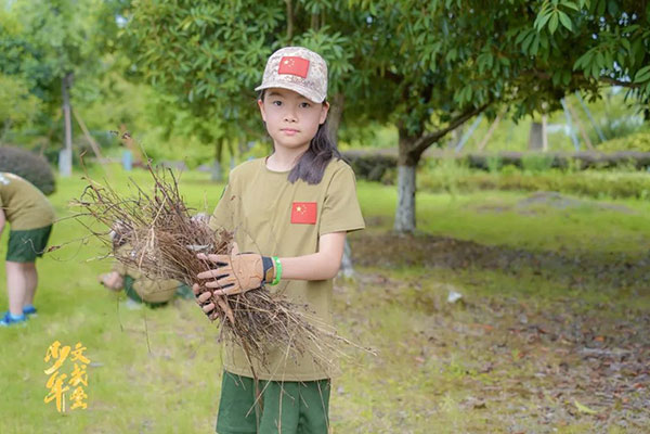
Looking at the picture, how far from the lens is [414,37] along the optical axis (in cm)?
598

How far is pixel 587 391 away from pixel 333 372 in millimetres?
3031

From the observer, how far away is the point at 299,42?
6.88 m

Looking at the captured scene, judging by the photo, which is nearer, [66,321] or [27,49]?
[66,321]

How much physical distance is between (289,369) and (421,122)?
773cm

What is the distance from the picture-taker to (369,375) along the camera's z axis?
516cm

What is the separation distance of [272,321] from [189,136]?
18911mm

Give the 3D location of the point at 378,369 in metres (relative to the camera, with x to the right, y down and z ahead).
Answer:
(0.38, 1.08, 5.30)

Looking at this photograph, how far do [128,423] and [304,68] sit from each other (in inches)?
107

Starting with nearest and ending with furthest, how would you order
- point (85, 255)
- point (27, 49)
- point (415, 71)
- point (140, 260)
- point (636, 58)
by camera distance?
point (140, 260) → point (636, 58) → point (415, 71) → point (85, 255) → point (27, 49)

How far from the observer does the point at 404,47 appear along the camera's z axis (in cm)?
594

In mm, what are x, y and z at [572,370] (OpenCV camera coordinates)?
(1765, 1093, 5352)

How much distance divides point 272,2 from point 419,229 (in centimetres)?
636

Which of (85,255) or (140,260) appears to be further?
(85,255)

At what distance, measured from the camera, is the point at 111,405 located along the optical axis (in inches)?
179

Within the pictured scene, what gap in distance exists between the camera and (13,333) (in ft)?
18.8

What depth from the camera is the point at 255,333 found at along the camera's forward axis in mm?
2320

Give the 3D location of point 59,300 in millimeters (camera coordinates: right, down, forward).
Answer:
(-2457, 766, 6934)

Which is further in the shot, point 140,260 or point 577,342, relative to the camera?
point 577,342

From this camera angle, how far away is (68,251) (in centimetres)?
940

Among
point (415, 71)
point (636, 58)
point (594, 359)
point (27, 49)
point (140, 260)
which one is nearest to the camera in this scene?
point (140, 260)

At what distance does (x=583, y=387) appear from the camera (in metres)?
4.96

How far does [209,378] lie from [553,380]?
7.65 ft
